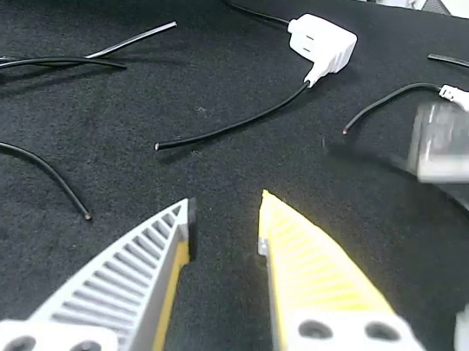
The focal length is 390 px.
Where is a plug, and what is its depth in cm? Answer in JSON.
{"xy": [325, 43], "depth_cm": 30.2}
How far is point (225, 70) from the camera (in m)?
0.299
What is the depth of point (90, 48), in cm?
29.7
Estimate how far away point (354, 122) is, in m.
0.278
